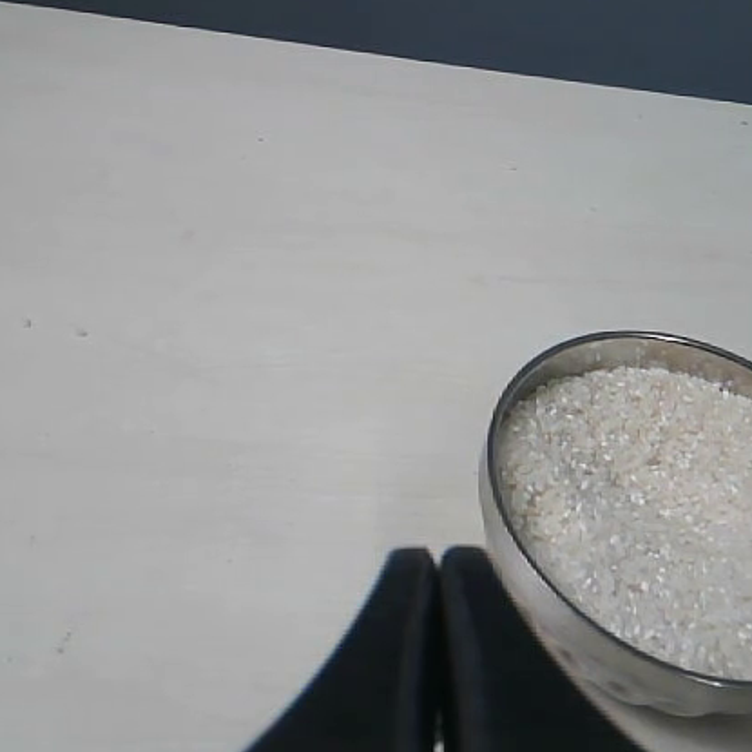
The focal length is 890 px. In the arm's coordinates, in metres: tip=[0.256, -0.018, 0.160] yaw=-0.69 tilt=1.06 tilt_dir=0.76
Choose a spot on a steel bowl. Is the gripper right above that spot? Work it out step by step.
Steel bowl: pixel (687, 520)
Going straight down, the gripper lands: below the image
Gap right in the image: about 0.113 m
Gap up in the image: about 0.101 m
Image right, in the arm's axes = (cos(yaw), sin(yaw)) = (cos(-0.69), sin(-0.69)) = (0.771, -0.637)
Image up, in the arm's axes = (-sin(yaw), cos(yaw)) = (0.637, 0.771)
Move = gap right * image right + gap up * image up = 0.113 * (0.771, -0.637) + 0.101 * (0.637, 0.771) = (0.151, 0.006) m
Target = tip + move = (0.256, -0.018) + (0.151, 0.006) = (0.407, -0.012) m
Distance to move = sqrt(0.151^2 + 0.006^2) = 0.151 m
Lined up (within 0.02 m)? 0.151 >= 0.02, so no
